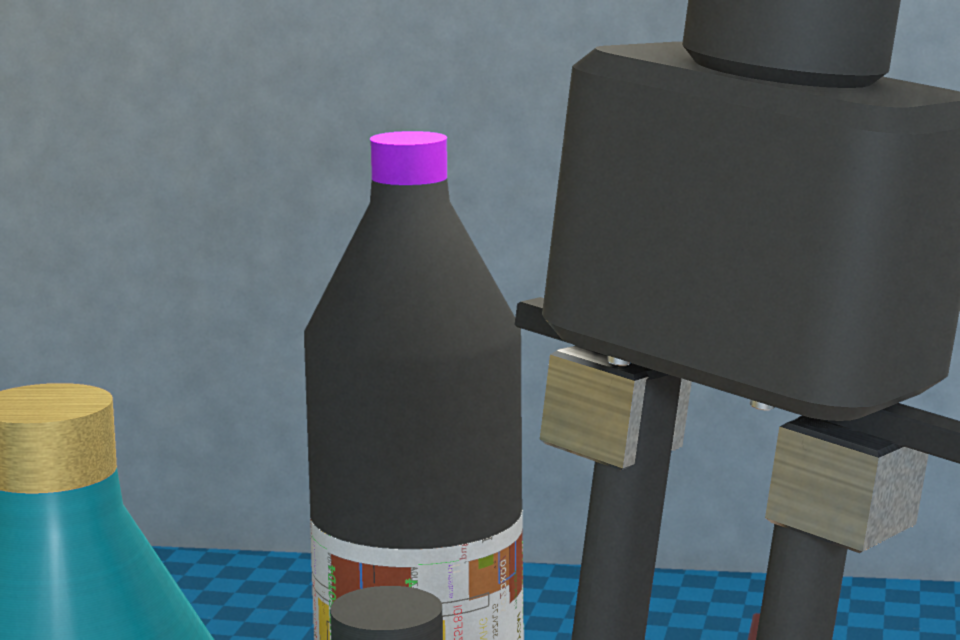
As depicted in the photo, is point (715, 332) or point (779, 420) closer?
point (715, 332)

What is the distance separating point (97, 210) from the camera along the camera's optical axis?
3434 mm

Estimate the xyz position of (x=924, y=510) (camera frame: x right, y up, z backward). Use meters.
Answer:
(0.760, -0.326, -3.354)

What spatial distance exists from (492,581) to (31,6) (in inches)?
108.61

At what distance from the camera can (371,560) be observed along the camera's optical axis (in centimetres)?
77.6

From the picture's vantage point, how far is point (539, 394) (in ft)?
11.161

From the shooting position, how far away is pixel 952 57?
3.156m

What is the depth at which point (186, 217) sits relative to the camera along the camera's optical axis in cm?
341.4

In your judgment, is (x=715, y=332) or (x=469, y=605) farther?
(x=469, y=605)

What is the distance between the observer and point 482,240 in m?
3.347

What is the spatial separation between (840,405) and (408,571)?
1.390ft

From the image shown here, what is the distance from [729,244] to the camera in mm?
375

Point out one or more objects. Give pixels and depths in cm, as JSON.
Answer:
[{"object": "bottle", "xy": [416, 409], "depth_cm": 75.7}]

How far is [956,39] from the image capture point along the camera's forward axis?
314.8 centimetres

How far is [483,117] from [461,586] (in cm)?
255.2

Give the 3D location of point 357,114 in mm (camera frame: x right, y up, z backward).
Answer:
(-208, 348, -3323)

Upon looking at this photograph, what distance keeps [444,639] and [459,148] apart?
2.564 m
